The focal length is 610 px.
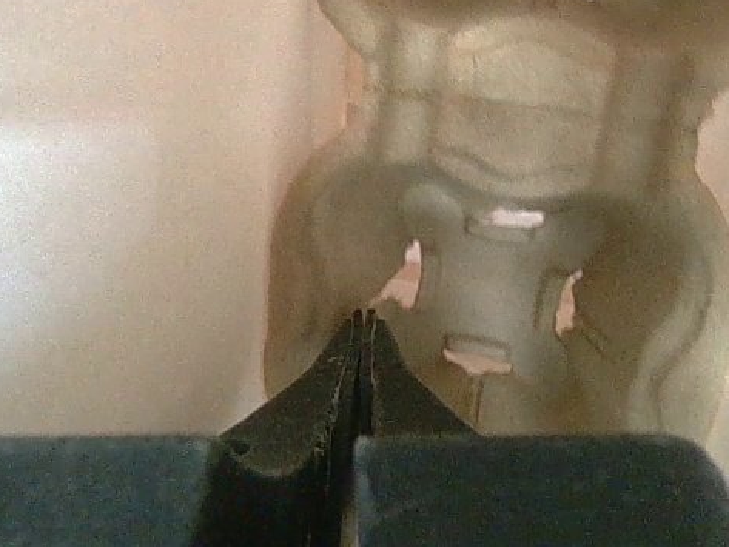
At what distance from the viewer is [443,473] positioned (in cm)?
3.3

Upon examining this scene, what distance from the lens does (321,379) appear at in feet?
0.345

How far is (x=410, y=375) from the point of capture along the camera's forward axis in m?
0.106

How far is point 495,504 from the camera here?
0.032 meters

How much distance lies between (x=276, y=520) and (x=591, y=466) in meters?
0.026

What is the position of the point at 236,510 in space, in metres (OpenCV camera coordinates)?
(-0.009, 0.017, 0.043)

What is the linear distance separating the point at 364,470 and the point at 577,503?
0.011 m

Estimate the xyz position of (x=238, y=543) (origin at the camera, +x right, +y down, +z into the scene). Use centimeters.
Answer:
(-0.9, 1.9, 4.4)

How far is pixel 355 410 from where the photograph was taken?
0.094 m

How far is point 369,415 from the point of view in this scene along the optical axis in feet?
0.301

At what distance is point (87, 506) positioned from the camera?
33 millimetres

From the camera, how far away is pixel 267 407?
0.308 feet

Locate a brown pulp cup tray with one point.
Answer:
[509,191]

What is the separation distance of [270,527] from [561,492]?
0.025 metres
